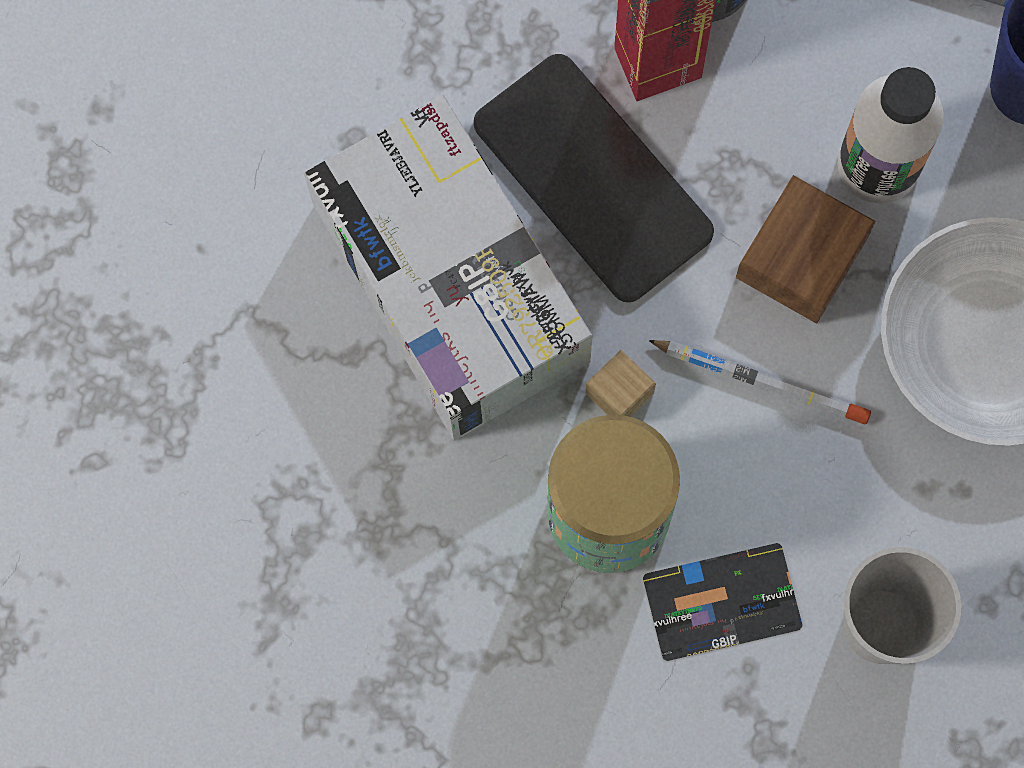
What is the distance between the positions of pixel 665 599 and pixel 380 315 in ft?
0.804

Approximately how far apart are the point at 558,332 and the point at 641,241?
10.7 cm

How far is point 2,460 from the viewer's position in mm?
1442

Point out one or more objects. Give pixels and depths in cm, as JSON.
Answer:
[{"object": "cup", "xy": [900, 607], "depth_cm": 141.0}, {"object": "cube", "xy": [620, 386], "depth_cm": 141.8}]

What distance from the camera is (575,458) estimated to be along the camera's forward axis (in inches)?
52.20

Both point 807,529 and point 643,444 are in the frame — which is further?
point 807,529

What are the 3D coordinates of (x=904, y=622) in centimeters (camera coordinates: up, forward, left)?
(-14.2, 140.8, -23.4)

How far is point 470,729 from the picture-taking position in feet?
4.594

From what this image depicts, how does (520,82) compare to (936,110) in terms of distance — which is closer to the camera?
(936,110)

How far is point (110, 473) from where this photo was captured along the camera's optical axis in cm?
144.0

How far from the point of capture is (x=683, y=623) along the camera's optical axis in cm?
141.3

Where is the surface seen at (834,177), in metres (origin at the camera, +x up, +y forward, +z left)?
(0.129, 1.479, -0.201)

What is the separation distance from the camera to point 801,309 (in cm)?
144.6

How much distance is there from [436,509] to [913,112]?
0.368 meters

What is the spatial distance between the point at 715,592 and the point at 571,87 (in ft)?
1.081

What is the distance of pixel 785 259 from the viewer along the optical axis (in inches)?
56.37

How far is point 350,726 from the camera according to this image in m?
1.402
